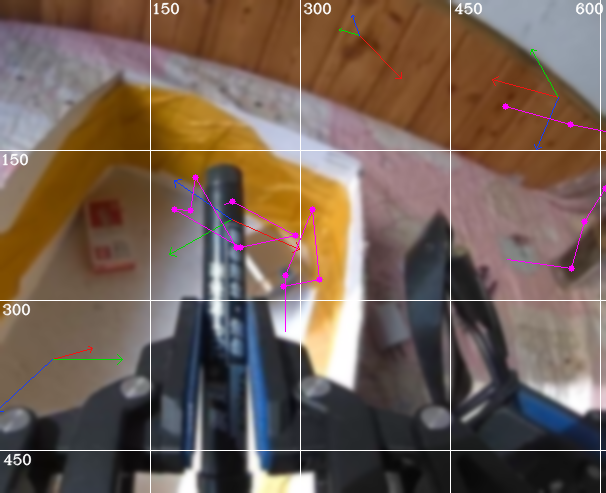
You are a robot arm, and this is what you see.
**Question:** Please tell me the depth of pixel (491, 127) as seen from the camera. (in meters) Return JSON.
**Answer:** {"answer_m": 0.615}

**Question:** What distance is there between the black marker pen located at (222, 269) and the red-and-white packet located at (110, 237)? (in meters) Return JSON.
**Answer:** {"answer_m": 0.219}

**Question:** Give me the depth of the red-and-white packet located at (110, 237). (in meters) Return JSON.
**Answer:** {"answer_m": 0.295}

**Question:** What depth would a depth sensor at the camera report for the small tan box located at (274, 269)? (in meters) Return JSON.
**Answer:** {"answer_m": 0.312}

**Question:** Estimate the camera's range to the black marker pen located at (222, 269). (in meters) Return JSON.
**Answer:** {"answer_m": 0.120}

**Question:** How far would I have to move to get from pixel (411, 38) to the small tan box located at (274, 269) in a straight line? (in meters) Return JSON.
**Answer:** {"answer_m": 0.398}

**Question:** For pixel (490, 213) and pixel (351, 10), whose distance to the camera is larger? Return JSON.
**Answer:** {"answer": "pixel (490, 213)"}

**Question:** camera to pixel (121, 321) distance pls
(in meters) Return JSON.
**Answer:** {"answer_m": 0.277}

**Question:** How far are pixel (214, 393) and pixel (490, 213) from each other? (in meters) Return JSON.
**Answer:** {"answer_m": 0.591}

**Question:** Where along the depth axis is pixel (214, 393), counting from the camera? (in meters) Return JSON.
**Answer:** {"answer_m": 0.104}

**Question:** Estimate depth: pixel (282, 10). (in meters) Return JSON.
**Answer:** {"answer_m": 0.462}

